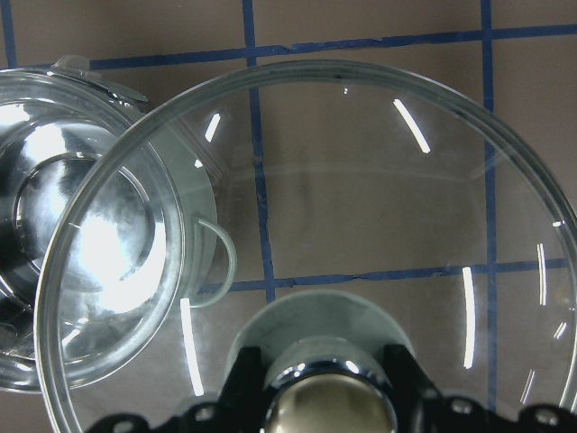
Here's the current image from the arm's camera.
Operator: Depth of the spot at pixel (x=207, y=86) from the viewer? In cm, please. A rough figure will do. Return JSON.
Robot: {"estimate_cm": 19}
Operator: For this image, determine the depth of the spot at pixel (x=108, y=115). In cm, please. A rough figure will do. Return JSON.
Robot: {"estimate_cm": 30}
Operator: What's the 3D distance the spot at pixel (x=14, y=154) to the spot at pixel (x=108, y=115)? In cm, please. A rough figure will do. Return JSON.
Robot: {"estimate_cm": 14}
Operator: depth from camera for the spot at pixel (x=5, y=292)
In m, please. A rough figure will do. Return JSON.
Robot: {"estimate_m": 0.39}
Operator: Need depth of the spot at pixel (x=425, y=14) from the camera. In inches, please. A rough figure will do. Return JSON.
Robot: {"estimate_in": 16}
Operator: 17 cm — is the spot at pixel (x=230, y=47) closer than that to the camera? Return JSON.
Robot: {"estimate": false}
